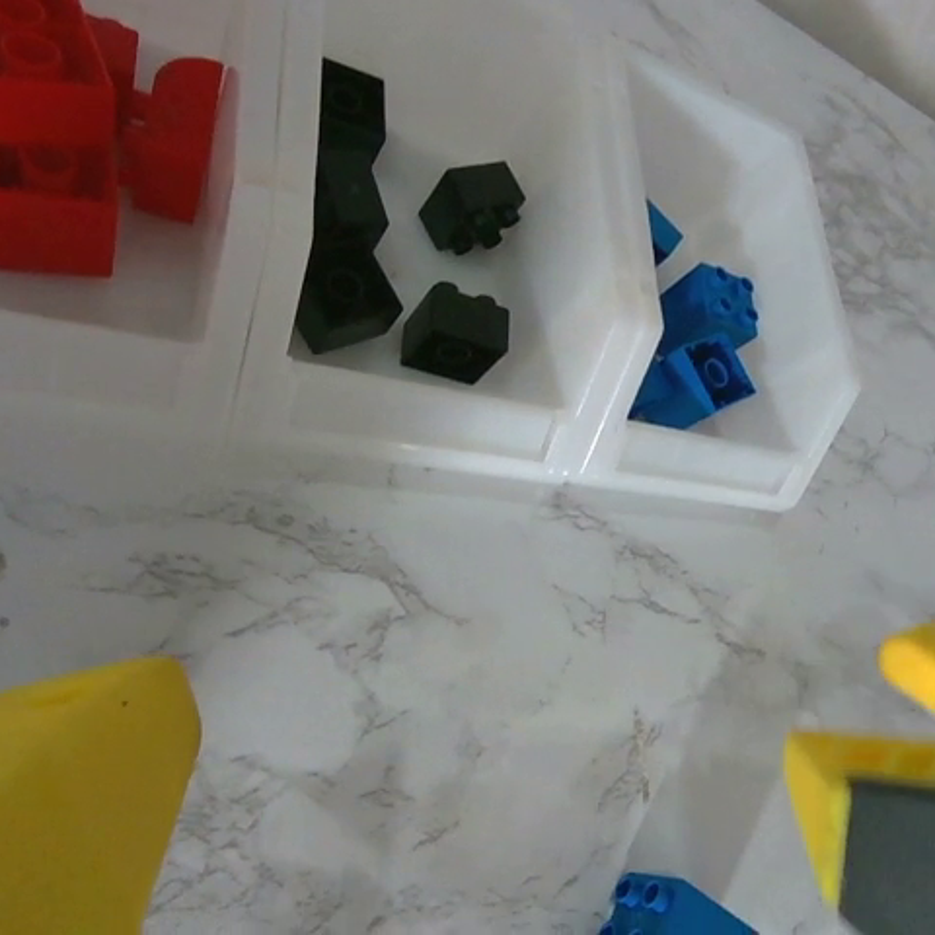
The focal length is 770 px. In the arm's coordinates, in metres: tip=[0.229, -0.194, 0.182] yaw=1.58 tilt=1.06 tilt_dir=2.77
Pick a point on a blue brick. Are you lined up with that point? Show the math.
Blue brick: at (700, 378)
Spot straight below the gripper: (258, 760)
Error right in the picture: about 0.142 m
Error up in the picture: about 0.156 m
Picture right, in the arm's axes = (cos(yaw), sin(yaw)) = (cos(1.58), sin(1.58)) = (-0.009, 1.000)
Picture up, in the arm's axes = (-sin(yaw), cos(yaw)) = (-1.000, -0.009)
Move = error right * picture right + error up * picture up = 0.142 * (-0.009, 1.000) + 0.156 * (-1.000, -0.009) = (-0.157, 0.141) m
New position = tip + move = (0.229, -0.194) + (-0.157, 0.141) = (0.072, -0.053) m
Distance to move = sqrt((-0.157)^2 + 0.141^2) = 0.211 m
Lined up (within 0.02 m)? 0.211 >= 0.02, so no
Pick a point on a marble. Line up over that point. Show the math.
Marble: at (484, 700)
Spot straight below the gripper: (258, 760)
Error right in the picture: about 0.073 m
Error up in the picture: about 0.023 m
Picture right, in the arm's axes = (cos(yaw), sin(yaw)) = (cos(1.58), sin(1.58)) = (-0.009, 1.000)
Picture up, in the arm's axes = (-sin(yaw), cos(yaw)) = (-1.000, -0.009)
Move = error right * picture right + error up * picture up = 0.073 * (-0.009, 1.000) + 0.023 * (-1.000, -0.009) = (-0.024, 0.073) m
New position = tip + move = (0.229, -0.194) + (-0.024, 0.073) = (0.205, -0.121) m
Distance to move = sqrt((-0.024)^2 + 0.073^2) = 0.077 m
Lined up to begin with (within 0.02 m)? 0.077 >= 0.02, so no
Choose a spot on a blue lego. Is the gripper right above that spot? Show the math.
Blue lego: at (710, 302)
Spot straight below the gripper: (258, 760)
Error right in the picture: about 0.157 m
Error up in the picture: about 0.205 m
Picture right, in the arm's axes = (cos(yaw), sin(yaw)) = (cos(1.58), sin(1.58)) = (-0.009, 1.000)
Picture up, in the arm's axes = (-sin(yaw), cos(yaw)) = (-1.000, -0.009)
Move = error right * picture right + error up * picture up = 0.157 * (-0.009, 1.000) + 0.205 * (-1.000, -0.009) = (-0.206, 0.155) m
New position = tip + move = (0.229, -0.194) + (-0.206, 0.155) = (0.023, -0.039) m
Distance to move = sqrt((-0.206)^2 + 0.155^2) = 0.258 m
Lined up (within 0.02 m)? 0.258 >= 0.02, so no
